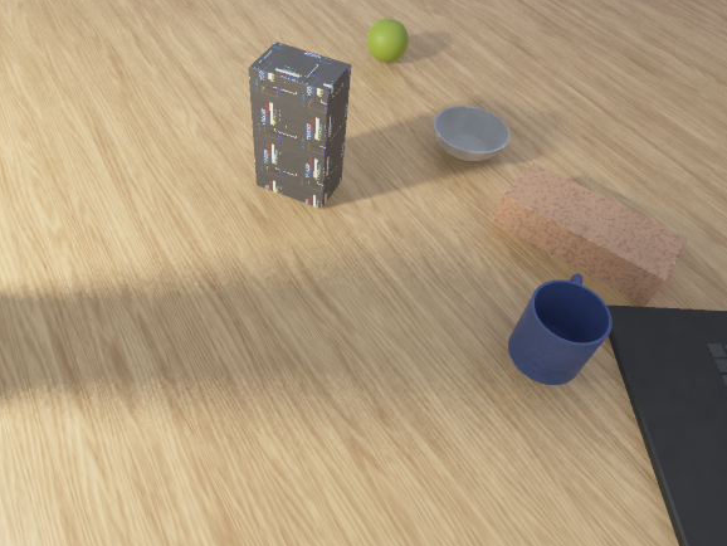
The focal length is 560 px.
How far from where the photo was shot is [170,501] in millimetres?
465

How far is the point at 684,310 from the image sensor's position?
0.638 m

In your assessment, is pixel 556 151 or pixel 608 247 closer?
pixel 608 247

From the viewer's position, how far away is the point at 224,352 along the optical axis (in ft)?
1.836

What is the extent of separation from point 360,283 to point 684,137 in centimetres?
60.0

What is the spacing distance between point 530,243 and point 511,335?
15.3 centimetres

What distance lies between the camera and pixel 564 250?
0.675 meters

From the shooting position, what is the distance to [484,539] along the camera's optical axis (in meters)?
0.471

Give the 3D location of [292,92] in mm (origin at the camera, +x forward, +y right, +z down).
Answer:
(593, -75, -191)

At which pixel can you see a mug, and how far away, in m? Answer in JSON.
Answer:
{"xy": [567, 321], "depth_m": 0.599}

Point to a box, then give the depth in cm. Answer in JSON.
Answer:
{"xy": [298, 122], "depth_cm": 61.8}

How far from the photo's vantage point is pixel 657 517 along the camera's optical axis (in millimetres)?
496

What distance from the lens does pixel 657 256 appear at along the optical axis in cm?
63.8

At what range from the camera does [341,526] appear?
0.466 m

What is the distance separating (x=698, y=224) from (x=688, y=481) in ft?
1.250

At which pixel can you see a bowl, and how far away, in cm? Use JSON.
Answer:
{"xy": [471, 132], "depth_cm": 82.4}

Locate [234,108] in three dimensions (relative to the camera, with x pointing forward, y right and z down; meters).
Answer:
(0.819, -0.189, -0.240)

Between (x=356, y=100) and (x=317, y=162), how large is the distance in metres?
0.257
